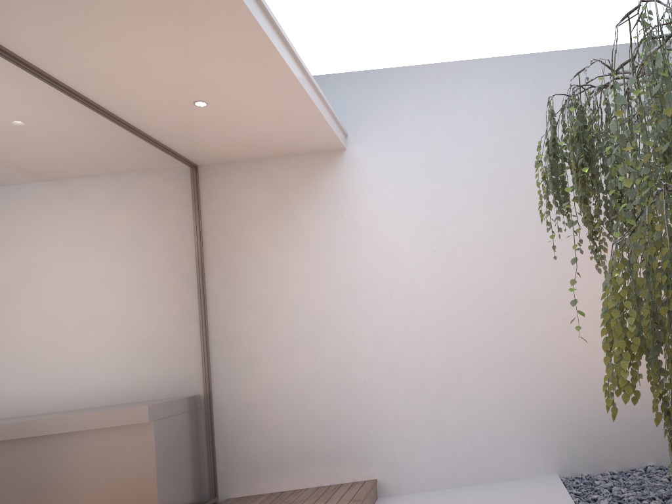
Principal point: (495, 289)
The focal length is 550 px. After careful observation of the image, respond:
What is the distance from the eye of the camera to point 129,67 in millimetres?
2724

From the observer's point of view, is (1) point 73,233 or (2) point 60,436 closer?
(2) point 60,436

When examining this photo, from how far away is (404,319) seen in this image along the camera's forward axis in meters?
4.09

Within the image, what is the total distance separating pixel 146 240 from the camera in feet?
11.1

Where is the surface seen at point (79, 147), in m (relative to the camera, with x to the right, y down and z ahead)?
(-2.16, -0.74, 2.87)

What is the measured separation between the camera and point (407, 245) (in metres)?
4.13

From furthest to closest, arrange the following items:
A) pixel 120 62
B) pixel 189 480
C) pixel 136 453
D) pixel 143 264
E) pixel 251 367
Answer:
pixel 251 367, pixel 189 480, pixel 143 264, pixel 136 453, pixel 120 62

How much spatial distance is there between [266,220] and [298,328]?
85 centimetres

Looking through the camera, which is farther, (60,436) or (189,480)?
(189,480)

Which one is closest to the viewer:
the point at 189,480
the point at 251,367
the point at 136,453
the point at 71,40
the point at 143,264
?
the point at 71,40

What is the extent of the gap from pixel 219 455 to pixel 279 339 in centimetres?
92

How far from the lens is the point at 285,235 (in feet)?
13.5

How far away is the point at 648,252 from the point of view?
1.37 meters

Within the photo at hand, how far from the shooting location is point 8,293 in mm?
2341

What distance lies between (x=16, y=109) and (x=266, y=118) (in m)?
1.26

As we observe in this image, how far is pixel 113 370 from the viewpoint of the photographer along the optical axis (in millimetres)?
2969

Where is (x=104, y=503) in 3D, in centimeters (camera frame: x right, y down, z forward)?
(-194, 108, 279)

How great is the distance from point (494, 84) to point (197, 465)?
11.3 ft

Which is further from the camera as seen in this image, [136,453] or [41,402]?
[136,453]

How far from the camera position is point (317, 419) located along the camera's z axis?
13.2 feet

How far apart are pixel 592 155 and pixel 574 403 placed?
2.49m

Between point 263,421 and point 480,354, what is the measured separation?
1.63 m

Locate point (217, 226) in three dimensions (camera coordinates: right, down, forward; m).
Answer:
(-2.05, -0.47, 4.11)
